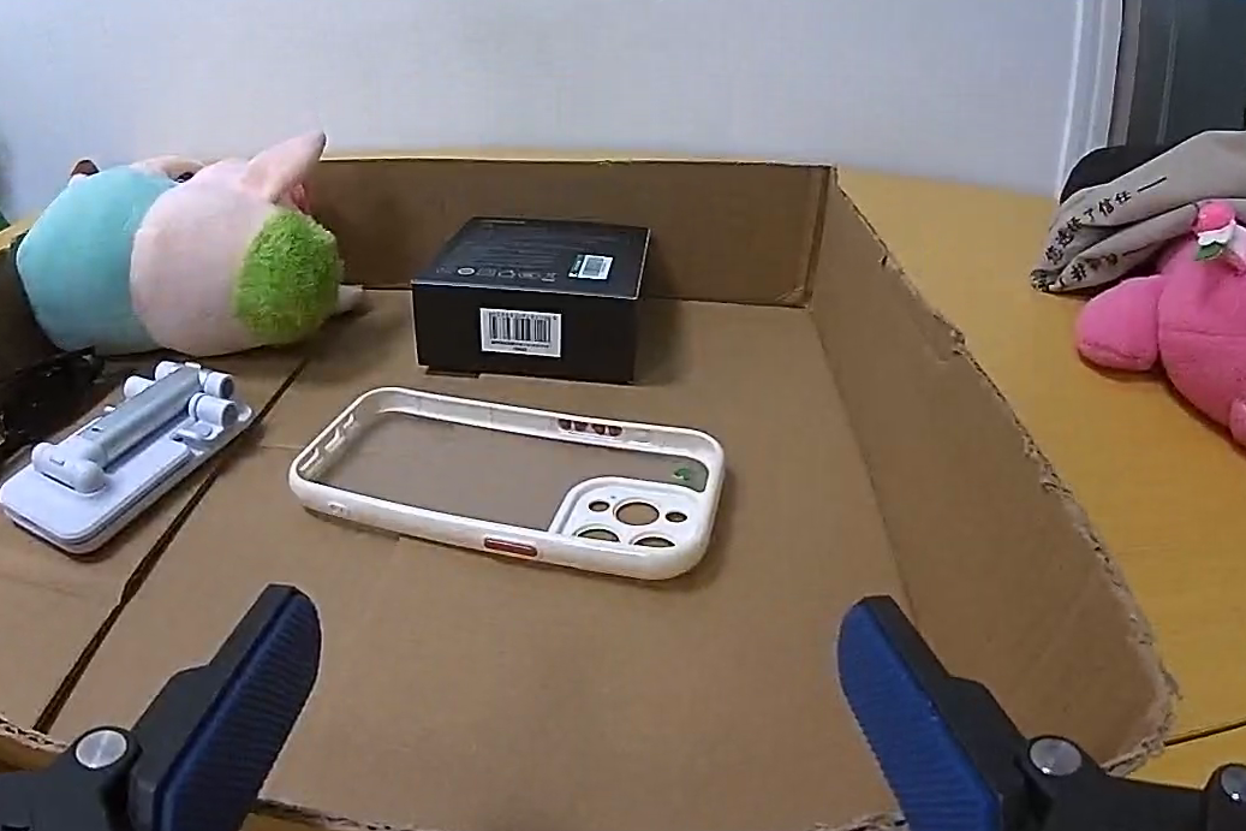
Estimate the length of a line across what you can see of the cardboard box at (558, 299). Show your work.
Real size ≈ 10.3 cm
Endpoints: (412, 291), (641, 305)
Size in pixels = sqrt((641 - 412)^2 + (305 - 291)^2) = 229 px
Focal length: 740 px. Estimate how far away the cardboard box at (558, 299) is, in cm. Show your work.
Distance from the camera = focal length * real size / size in pixels = 740 * 10.3 / 229 = 33.3 cm
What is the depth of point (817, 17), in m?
0.775
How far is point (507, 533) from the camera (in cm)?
23.7
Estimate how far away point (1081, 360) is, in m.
0.392
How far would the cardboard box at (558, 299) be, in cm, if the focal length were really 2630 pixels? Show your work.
Distance from the camera = focal length * real size / size in pixels = 2630 * 10.3 / 229 = 118.3 cm
